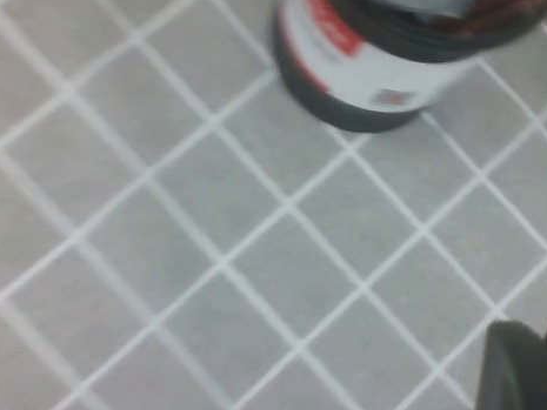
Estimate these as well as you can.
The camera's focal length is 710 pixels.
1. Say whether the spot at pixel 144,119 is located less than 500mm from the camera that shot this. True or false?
True.
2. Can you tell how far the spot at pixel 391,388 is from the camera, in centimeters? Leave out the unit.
30.8
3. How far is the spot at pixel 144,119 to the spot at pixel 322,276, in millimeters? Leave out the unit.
105
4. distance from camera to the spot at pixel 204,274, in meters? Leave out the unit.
0.304
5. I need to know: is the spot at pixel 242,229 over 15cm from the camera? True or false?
True.
